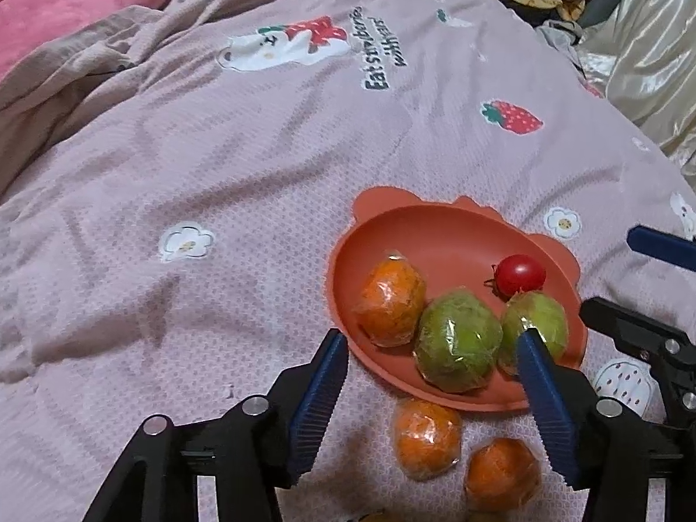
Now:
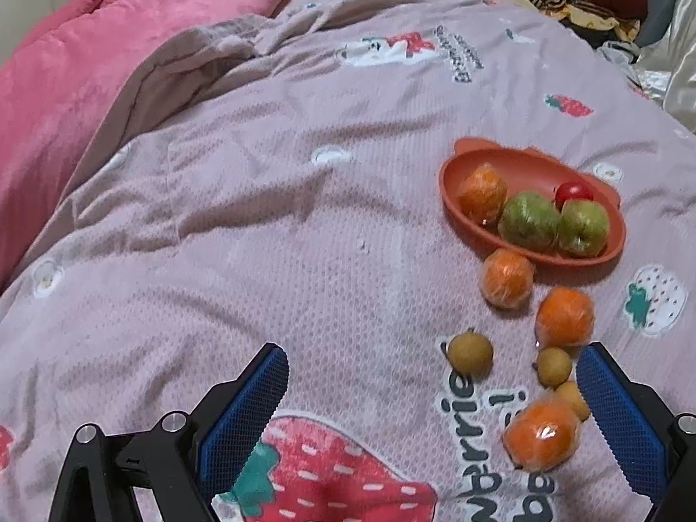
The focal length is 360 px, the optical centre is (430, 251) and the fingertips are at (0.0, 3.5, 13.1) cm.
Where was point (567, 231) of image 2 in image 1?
[509, 347]
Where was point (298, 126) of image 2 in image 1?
[142, 193]
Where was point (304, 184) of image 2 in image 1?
[145, 305]
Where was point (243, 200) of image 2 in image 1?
[80, 332]
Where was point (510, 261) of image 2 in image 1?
[428, 424]
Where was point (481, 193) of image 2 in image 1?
[386, 314]
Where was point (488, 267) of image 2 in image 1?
[400, 435]
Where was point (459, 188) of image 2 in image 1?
[356, 298]
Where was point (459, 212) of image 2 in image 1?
[358, 331]
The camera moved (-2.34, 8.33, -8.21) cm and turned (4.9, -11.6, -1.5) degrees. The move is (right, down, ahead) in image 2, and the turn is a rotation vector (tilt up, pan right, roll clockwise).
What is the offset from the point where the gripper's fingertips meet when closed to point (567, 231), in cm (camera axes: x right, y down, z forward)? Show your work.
Same point in image 1: (509, 347)
Lens distortion: small
Corrected for the turn = (509, 347) rotated by (-4.9, 11.6, 1.5) degrees = (590, 392)
Shift in y = 392 - 231 = 161 px
Pixels from centre = 392 - 251 = 141 px
Depth = (focal length · move down - pixels from centre · move ahead) / shift = (360 · 8.33 - 141 · (-8.21)) / 161 = (2998.8 - (-1157.61)) / 161 = 4156.41 / 161 = 25.8 cm
Right of the camera ≈ 10.4 cm
Down from the camera ≈ -1.5 cm
Offset = (right, down, depth) - fingertips = (10.4, -1.5, 25.8) - (0.0, 3.5, 13.1) = (10.4, -5.0, 12.7) cm
Between the fingers? no
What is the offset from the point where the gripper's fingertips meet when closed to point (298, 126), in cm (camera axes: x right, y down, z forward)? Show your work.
Same point in image 1: (142, 193)
Lens distortion: large, but it mostly cancels out here
Corrected for the turn = (142, 193) rotated by (-4.9, 11.6, 1.5) degrees = (249, 224)
Shift in y = 224 - 126 = 98 px
Pixels from centre = 224 - 251 = -27 px
Depth = (focal length · move down - pixels from centre · move ahead) / shift = (360 · 8.33 - (-27) · (-8.21)) / 98 = (2998.8 - 221.67) / 98 = 2777.13 / 98 = 28.3 cm
Right of the camera ≈ -11.5 cm
Down from the camera ≈ -10.9 cm
Offset = (right, down, depth) - fingertips = (-11.5, -10.9, 28.3) - (0.0, 3.5, 13.1) = (-11.5, -14.4, 15.2) cm
Between the fingers? no
